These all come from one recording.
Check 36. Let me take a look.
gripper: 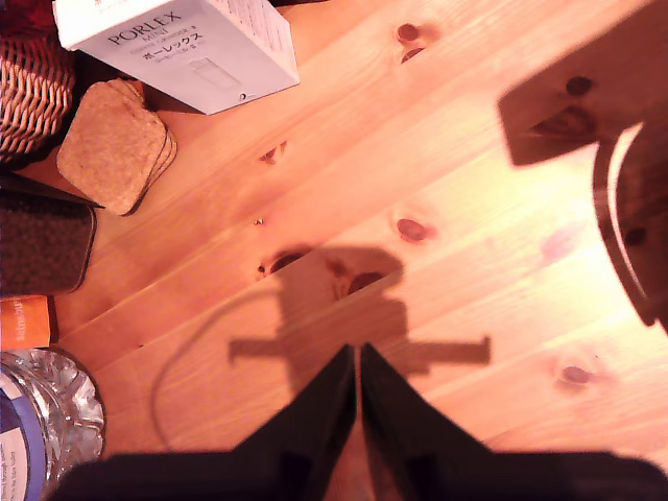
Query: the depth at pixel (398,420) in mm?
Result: approx. 89 mm
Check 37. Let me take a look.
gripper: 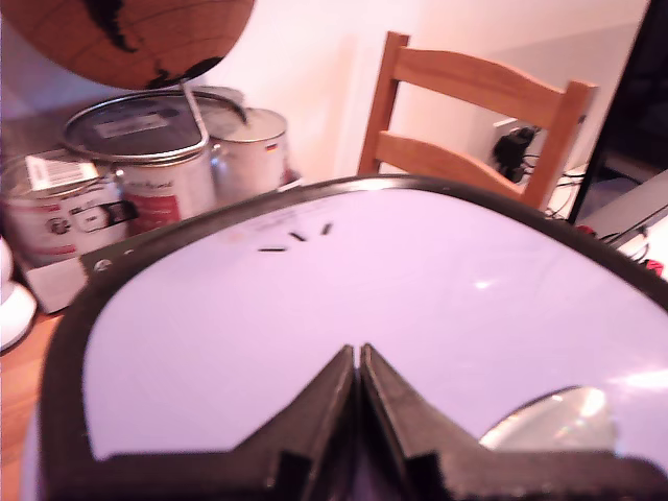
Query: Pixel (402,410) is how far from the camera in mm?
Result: approx. 92 mm
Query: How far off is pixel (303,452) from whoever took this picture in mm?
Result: approx. 78 mm
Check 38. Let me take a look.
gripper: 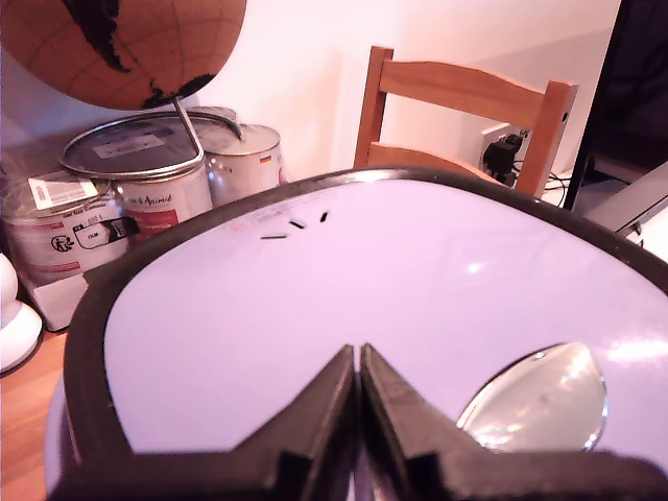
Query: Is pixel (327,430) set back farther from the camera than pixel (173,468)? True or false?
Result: true
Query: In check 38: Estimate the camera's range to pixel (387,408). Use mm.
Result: approx. 93 mm
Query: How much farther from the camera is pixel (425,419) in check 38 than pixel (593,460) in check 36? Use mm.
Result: 34 mm
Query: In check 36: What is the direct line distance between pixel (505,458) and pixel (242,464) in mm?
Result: approx. 31 mm
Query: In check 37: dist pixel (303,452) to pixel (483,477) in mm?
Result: approx. 34 mm
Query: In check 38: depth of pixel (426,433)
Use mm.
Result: approx. 84 mm
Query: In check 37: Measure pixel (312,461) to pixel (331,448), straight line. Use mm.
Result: approx. 14 mm
